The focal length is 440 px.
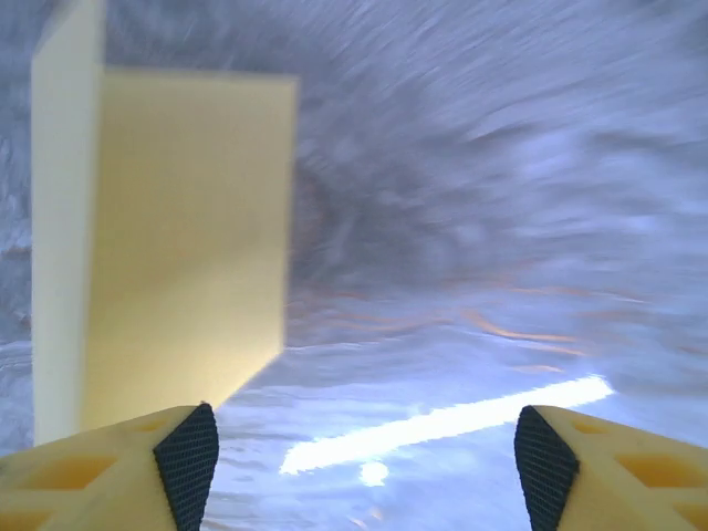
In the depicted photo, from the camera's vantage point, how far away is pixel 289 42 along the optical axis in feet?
0.482

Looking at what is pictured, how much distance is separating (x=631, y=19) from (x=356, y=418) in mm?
167

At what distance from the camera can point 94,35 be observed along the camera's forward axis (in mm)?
150

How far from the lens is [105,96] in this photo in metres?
0.152

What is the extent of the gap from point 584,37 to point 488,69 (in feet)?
0.108

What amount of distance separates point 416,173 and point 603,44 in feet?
0.244

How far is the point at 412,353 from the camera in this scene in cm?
15.9

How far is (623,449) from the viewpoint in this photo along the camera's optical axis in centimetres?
6.9

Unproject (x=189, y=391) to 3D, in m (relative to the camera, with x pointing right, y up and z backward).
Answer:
(-0.065, -0.048, -0.165)

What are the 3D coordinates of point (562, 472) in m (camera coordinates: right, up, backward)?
(0.035, -0.035, -0.073)

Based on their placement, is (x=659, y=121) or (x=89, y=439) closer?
(x=89, y=439)

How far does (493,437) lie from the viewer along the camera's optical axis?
162 mm

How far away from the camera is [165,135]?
15.3 centimetres

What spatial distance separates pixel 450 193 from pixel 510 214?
0.072 ft

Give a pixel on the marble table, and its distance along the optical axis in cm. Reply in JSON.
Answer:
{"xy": [498, 221], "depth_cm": 15.1}

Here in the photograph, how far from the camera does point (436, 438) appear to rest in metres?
0.163

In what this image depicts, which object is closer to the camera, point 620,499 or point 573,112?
point 620,499

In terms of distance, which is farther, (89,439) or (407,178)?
(407,178)
